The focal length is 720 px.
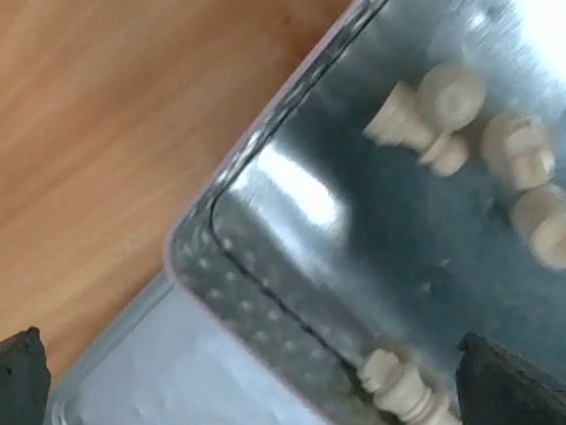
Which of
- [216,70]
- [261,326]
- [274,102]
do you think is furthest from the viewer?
[216,70]

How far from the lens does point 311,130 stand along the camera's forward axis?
21.9 cm

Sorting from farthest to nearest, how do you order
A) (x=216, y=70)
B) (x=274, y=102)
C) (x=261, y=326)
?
(x=216, y=70) → (x=261, y=326) → (x=274, y=102)

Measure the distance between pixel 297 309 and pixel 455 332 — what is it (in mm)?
50

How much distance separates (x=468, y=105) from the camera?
0.183 m

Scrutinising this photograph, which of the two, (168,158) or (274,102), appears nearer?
(274,102)

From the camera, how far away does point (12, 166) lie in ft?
0.840

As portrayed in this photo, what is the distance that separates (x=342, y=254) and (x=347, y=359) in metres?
0.035

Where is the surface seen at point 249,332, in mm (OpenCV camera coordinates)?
(-10, 35, 203)

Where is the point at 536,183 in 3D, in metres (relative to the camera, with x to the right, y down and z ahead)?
(0.061, -0.007, 0.177)

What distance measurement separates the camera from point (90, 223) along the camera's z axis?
25.5 cm

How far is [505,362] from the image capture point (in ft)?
0.413

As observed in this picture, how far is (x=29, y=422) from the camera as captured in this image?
0.132 meters

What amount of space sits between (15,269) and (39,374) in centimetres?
13.8

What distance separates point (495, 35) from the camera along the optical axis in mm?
205

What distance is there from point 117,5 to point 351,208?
9.9 centimetres

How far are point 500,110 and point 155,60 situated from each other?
10.8 cm

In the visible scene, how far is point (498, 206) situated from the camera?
0.699ft

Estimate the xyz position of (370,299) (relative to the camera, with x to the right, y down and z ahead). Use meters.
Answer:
(0.028, 0.028, 0.227)

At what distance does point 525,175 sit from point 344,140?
0.060m

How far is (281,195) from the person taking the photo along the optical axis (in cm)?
22.6

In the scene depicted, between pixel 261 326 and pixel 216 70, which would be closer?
pixel 261 326
